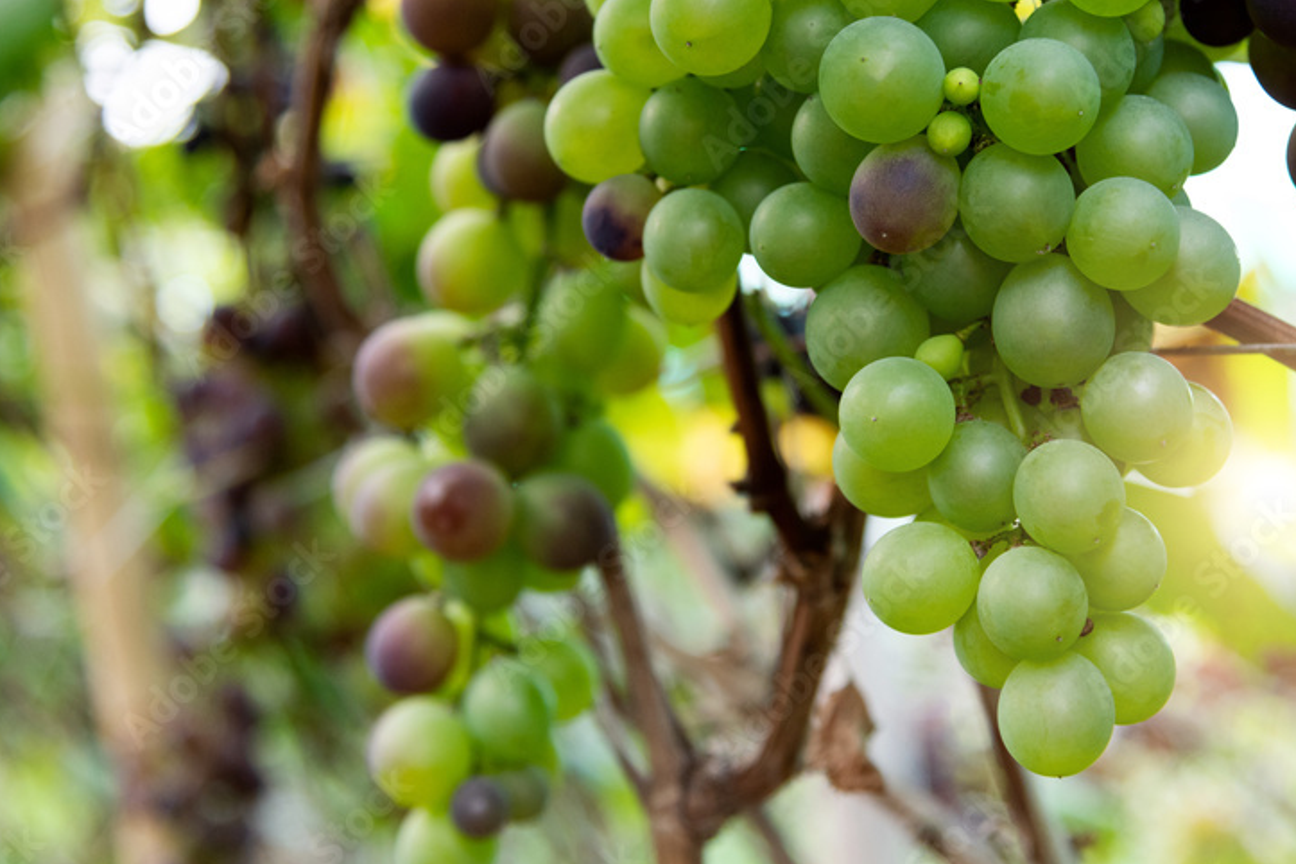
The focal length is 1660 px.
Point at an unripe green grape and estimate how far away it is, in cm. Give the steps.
Location: (1053, 323)
Endpoints: (1031, 260), (1072, 386)
Size in pixels = √((1072 − 1031)² + (386 − 260)²) = 133 px
Actual size ≈ 1.7 cm
Distance = focal length × actual size / size in pixels = 1660 × 1.7 / 133 = 21.2 cm
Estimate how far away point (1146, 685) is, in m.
0.21
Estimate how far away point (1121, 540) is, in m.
0.21
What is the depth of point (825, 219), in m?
0.23
